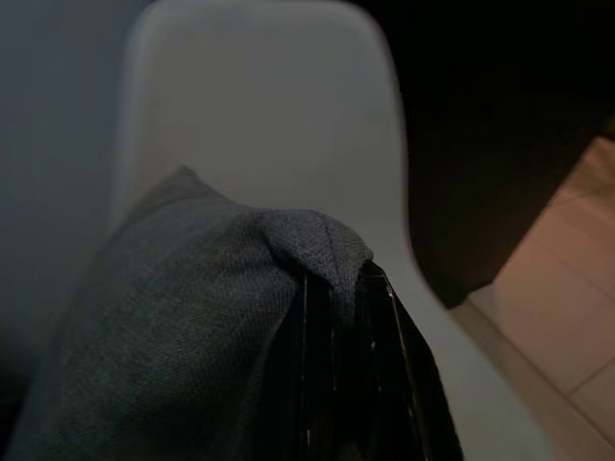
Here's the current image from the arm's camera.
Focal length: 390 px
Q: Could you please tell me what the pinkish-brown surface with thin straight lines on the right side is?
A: A tiled floor
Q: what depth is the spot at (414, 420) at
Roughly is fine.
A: About 6 centimetres
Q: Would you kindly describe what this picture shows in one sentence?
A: In a dimly lit scene, a black gripper holds a piece of grey cloth in front of a smooth, pale surface with rounded corners, with a tiled floor visible on the right.
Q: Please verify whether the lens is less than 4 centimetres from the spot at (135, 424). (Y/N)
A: N
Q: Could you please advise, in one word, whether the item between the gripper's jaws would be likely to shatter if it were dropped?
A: No
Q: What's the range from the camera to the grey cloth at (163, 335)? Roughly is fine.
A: About 10 centimetres
